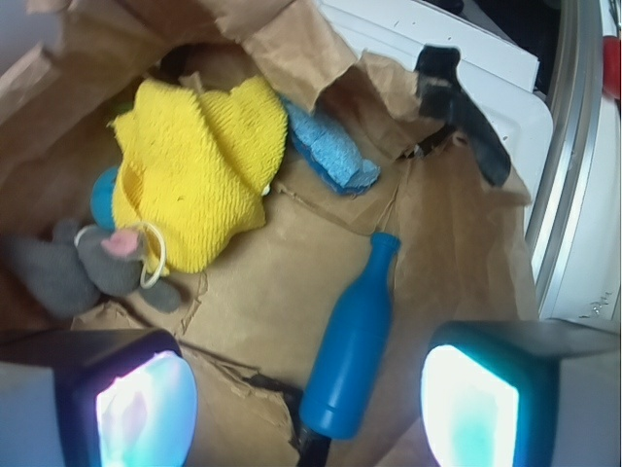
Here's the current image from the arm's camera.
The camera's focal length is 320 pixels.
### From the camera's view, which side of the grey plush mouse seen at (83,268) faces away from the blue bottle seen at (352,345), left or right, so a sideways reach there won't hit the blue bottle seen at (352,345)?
left

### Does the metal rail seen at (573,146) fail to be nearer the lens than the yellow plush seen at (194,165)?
yes

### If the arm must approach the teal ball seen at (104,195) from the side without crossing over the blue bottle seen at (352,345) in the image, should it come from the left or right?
left

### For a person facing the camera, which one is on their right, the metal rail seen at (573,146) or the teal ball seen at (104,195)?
the teal ball

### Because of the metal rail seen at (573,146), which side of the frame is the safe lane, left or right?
left

